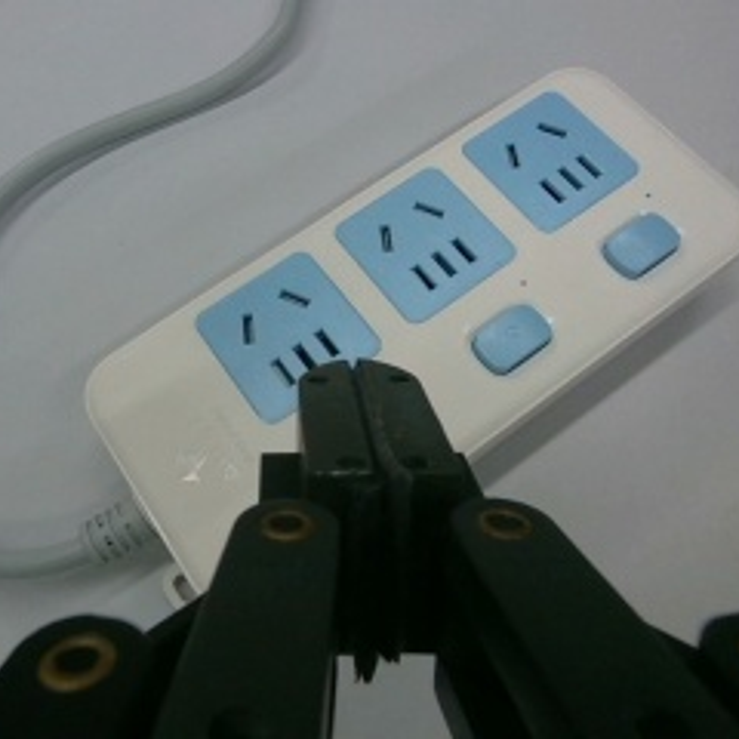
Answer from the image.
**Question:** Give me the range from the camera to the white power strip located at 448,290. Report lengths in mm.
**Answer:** 163 mm

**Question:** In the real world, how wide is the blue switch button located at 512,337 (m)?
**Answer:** 0.012 m

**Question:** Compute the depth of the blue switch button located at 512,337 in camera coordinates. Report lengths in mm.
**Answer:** 156 mm

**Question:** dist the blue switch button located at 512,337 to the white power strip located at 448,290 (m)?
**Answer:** 0.019 m

